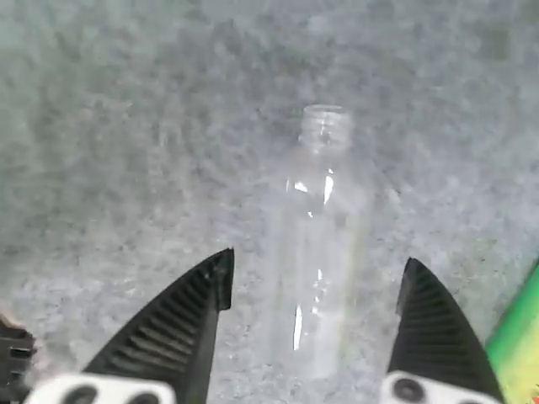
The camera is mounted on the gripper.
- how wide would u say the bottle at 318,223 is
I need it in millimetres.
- 46mm.
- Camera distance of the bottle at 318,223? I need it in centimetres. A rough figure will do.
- 18cm.
